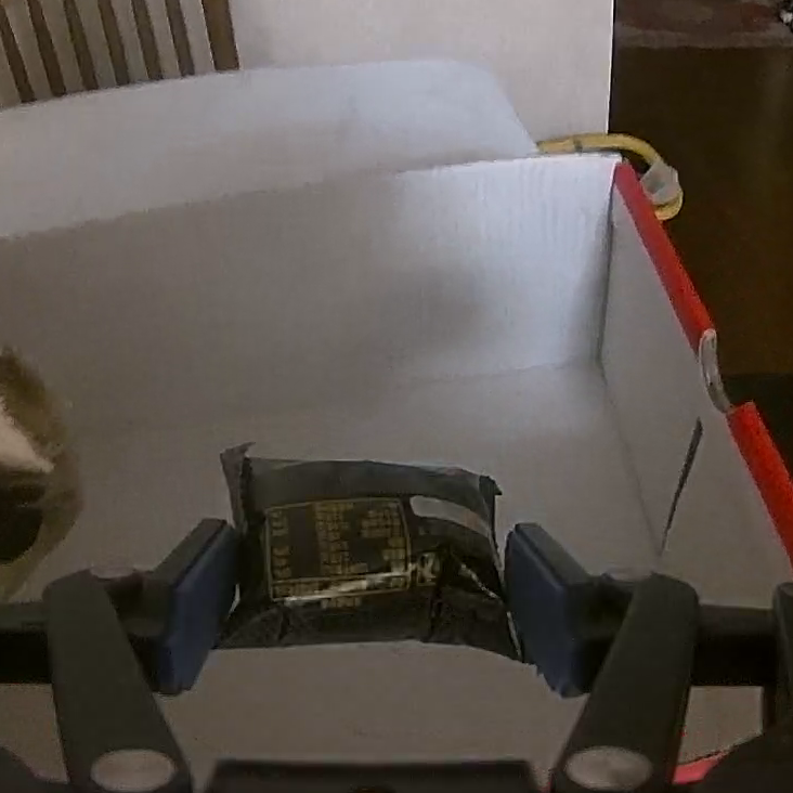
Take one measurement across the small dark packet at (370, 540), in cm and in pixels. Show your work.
True size ≈ 3.5 cm
Edge pixels: (366, 641), (374, 462)
Apparent size = √((374 - 366)² + (641 - 462)²) = 179 px
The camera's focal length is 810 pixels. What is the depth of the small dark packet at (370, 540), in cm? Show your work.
Depth = focal length × true size / apparent size = 810 × 3.5 / 179 = 15.8 cm
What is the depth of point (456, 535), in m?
0.150
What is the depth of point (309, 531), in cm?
14.6
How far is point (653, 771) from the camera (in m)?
0.056
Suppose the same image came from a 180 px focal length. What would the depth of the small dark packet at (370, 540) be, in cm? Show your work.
Depth = focal length × true size / apparent size = 180 × 3.5 / 179 = 3.5 cm
